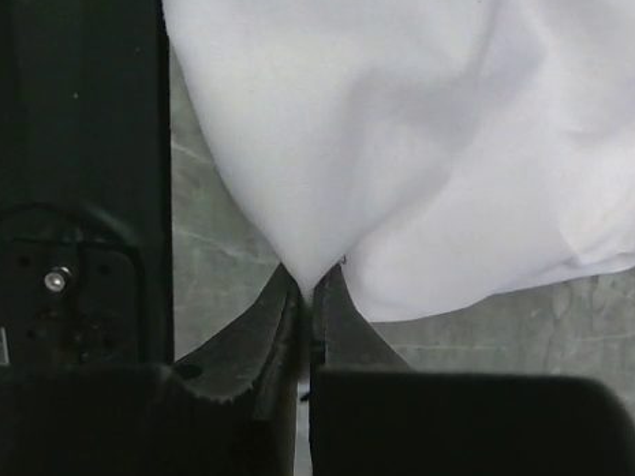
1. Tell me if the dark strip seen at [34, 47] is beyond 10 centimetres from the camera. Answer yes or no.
yes
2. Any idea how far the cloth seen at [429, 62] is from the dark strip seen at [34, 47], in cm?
17.6 centimetres
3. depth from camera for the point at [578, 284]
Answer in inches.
9.8 inches
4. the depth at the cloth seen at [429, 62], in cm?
17.2 centimetres
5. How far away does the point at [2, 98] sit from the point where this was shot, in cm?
24.3 centimetres
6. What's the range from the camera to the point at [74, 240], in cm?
26.1 centimetres
